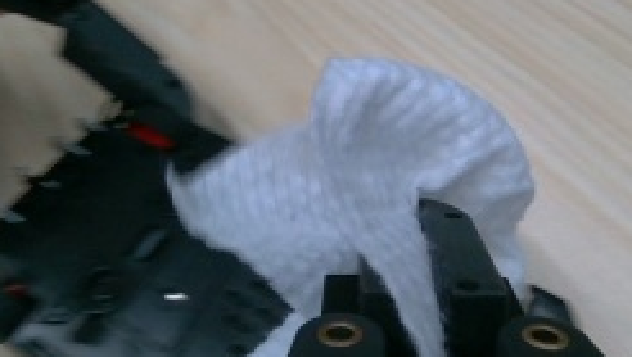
farther of the spot at (37, 109) and the spot at (147, 342) = spot at (37, 109)
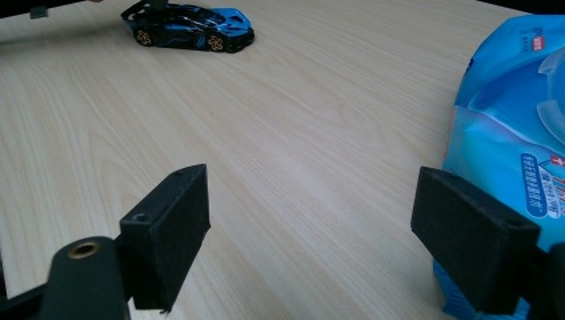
farther of the car at (189, 26) and the spot at (493, 222) = car at (189, 26)
